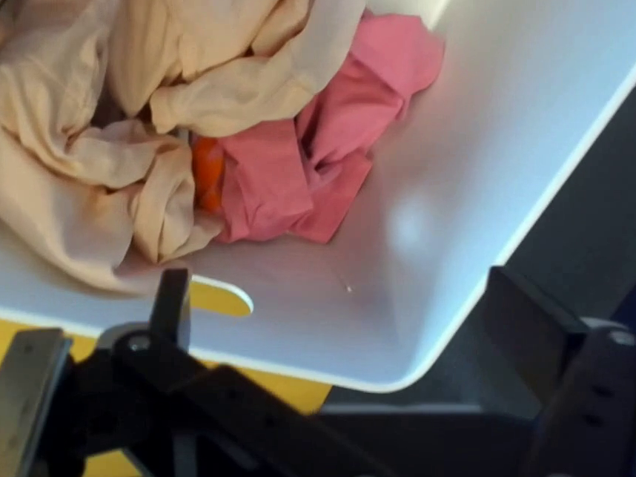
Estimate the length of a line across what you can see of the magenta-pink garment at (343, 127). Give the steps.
Real size ≈ 17.8 cm
Edge pixels: (224, 221), (443, 50)
Size in pixels = sqrt((443 - 224)^2 + (221 - 50)^2) = 278 px
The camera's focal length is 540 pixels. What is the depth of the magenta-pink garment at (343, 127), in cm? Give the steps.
Depth = focal length * real size / size in pixels = 540 * 17.8 / 278 = 34.6 cm
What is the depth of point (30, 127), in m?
0.26
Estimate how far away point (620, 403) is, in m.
0.09
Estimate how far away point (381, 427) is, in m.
0.09
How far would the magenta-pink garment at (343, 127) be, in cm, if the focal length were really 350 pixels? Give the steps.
Depth = focal length * real size / size in pixels = 350 * 17.8 / 278 = 22.4 cm
